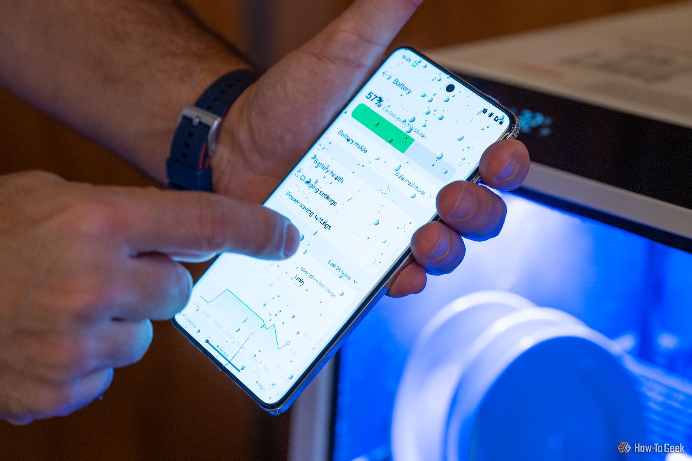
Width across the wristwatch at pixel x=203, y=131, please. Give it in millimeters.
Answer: Approximately 20 millimeters
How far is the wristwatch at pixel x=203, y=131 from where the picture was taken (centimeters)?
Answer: Approximately 33 centimeters
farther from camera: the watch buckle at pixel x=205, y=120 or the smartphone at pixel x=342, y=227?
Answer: The watch buckle
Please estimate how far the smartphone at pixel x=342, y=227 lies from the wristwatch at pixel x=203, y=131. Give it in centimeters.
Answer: Approximately 10 centimeters
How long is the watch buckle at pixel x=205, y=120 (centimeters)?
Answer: Approximately 3 centimeters
